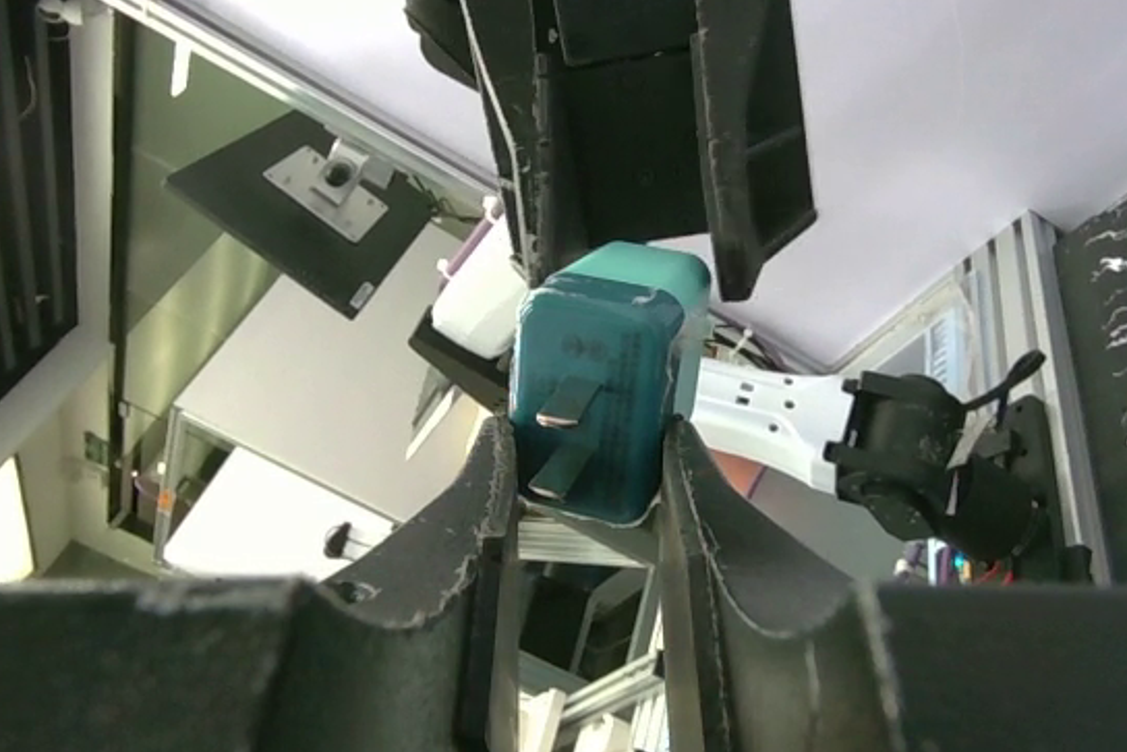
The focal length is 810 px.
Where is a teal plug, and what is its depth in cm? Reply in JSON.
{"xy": [614, 326], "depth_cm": 12.5}
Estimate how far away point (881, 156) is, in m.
0.720
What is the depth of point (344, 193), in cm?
88.3
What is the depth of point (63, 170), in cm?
300.9
